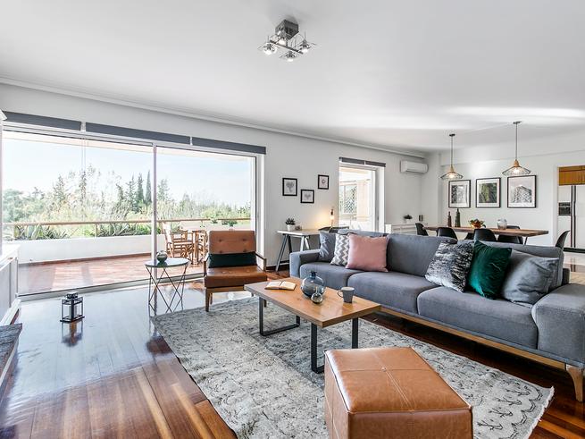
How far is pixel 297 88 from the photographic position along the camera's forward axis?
390 cm

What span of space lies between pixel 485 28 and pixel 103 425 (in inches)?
146

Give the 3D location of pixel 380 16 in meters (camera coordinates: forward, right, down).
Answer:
(2.43, 0.65, -1.50)

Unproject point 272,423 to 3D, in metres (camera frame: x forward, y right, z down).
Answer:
(1.71, -0.10, 1.06)

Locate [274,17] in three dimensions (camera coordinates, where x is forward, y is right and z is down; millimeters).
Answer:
(2449, -135, -1513)

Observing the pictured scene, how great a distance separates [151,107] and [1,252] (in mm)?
2465

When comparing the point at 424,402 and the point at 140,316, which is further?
the point at 140,316

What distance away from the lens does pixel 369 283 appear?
10.7 ft

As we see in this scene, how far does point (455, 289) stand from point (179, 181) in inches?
160

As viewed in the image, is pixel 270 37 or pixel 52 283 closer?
pixel 270 37

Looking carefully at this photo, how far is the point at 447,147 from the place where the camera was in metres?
7.54

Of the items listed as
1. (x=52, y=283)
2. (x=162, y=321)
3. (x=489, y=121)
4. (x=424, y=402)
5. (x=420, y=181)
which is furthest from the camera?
(x=420, y=181)

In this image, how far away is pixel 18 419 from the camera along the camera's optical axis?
1737 mm

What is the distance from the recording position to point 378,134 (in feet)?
20.6

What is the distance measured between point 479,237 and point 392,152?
344 centimetres

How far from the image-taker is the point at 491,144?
7.26 meters

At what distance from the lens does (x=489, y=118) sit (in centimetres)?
518

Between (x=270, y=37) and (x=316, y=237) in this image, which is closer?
(x=270, y=37)

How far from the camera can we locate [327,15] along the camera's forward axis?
2.41m

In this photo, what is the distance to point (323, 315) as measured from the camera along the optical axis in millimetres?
2206

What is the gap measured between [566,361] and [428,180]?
699 cm

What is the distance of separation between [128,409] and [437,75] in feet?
13.1

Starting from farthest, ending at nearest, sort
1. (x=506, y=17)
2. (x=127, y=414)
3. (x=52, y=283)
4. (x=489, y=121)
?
(x=489, y=121), (x=52, y=283), (x=506, y=17), (x=127, y=414)
